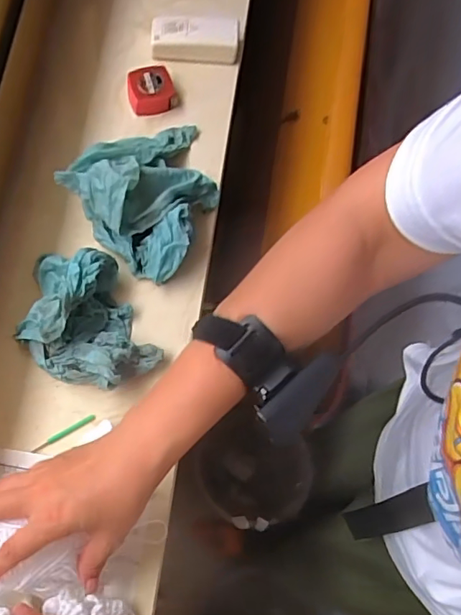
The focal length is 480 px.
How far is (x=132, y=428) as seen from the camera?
0.332 meters

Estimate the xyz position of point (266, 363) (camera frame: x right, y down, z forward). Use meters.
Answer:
(0.023, 0.041, 0.347)

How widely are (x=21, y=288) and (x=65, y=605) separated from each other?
325 millimetres

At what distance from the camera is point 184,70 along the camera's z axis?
0.659m

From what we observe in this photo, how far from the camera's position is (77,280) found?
43.8cm

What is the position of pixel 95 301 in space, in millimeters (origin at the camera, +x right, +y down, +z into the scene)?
(-130, -5, 462)

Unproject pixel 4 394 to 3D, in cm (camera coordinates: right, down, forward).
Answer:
(-21.6, 7.8, 42.6)

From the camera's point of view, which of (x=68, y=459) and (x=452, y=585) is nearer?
(x=68, y=459)

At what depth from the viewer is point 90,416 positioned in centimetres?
42.4

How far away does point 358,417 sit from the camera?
709 millimetres

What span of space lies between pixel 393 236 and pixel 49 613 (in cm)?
35.9

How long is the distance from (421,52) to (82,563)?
1.843 m

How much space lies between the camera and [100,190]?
0.476 m

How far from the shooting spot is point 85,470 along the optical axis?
309mm

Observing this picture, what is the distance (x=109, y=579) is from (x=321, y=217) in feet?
1.048

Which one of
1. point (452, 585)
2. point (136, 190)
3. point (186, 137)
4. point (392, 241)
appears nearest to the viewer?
point (392, 241)

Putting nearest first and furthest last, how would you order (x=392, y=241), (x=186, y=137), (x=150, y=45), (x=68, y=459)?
(x=68, y=459) → (x=392, y=241) → (x=186, y=137) → (x=150, y=45)

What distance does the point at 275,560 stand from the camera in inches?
45.94

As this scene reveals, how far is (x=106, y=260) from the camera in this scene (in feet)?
1.540

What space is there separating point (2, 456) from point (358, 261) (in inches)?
12.64

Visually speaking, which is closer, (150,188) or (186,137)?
(150,188)

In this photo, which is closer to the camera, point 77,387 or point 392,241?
point 392,241

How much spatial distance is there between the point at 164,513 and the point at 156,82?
18.36 inches
